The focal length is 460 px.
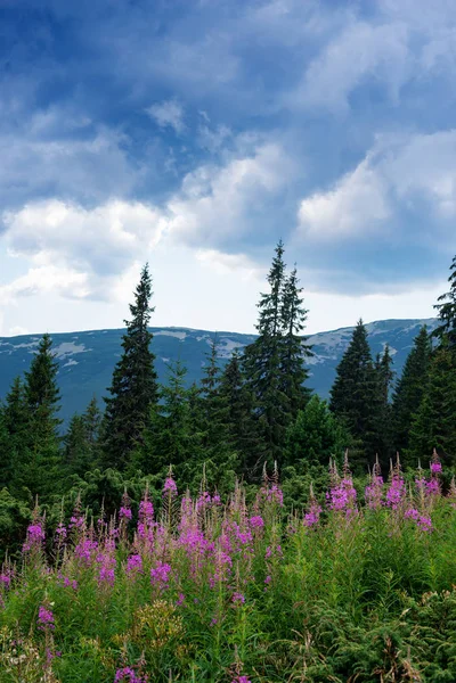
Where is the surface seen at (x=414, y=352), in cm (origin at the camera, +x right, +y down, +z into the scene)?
(2116, 123, 5172)

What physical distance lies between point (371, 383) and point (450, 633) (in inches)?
1691

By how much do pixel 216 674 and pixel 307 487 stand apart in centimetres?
831

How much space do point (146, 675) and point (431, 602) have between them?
2.63 m

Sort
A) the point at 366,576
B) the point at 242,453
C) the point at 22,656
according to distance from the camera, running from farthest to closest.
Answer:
the point at 242,453, the point at 366,576, the point at 22,656

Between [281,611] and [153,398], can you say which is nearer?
[281,611]

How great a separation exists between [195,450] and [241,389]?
16776 mm

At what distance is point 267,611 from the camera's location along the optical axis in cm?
468

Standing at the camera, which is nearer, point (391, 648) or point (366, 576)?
point (391, 648)

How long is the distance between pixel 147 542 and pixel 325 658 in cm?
232

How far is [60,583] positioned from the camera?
5.30m

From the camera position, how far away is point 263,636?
423cm

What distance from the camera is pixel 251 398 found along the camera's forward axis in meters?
36.4

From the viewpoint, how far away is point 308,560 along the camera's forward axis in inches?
208

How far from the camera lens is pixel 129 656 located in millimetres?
3928

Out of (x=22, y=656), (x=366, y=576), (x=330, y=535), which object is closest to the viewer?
(x=22, y=656)

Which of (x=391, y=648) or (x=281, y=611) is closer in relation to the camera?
(x=391, y=648)

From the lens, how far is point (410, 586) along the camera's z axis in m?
4.75

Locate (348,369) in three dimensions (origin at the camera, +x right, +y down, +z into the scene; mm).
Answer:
(12565, 2918, 47594)

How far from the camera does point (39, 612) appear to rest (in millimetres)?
4586

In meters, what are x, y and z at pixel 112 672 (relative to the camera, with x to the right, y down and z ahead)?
(-1.00, 2.87, 3.95)

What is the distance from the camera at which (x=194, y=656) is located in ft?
13.6

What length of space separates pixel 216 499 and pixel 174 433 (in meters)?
13.2
